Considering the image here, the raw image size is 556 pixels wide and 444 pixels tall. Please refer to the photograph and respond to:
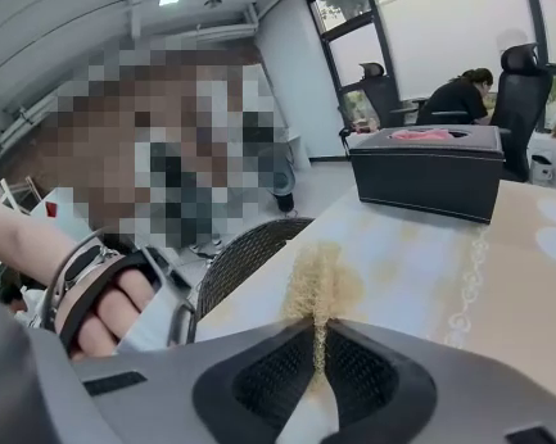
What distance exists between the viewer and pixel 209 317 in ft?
0.80

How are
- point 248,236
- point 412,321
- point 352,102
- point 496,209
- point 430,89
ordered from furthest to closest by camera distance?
point 352,102 > point 430,89 > point 248,236 > point 496,209 > point 412,321

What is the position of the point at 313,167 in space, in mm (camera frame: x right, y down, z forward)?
(593, -939, 3220)

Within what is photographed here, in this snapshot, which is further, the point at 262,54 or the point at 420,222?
the point at 262,54

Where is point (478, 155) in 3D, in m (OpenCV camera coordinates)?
(0.204, -0.073, 0.130)

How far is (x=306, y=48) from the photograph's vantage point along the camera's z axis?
2.28 metres

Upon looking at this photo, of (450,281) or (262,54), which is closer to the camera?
(450,281)

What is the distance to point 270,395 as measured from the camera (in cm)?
6.7

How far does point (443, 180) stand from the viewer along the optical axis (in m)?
0.18

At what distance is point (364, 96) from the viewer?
2.27 m

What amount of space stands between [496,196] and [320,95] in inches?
124.17

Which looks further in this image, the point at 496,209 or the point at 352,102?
the point at 352,102

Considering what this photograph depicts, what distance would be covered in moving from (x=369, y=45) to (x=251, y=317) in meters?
2.99

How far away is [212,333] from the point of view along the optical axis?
221 mm

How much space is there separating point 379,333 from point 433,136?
25.7 cm

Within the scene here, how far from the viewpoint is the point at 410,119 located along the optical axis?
1.32 m

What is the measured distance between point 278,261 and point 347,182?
7.220 feet

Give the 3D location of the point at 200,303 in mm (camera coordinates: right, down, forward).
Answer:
(-210, 213, 497)

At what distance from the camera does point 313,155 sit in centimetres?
338.9

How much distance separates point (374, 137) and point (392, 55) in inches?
99.59

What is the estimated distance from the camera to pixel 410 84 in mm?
1642

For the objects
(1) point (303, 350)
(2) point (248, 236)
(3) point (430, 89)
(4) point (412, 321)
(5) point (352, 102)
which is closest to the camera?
(1) point (303, 350)

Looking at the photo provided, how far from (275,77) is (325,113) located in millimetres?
1161
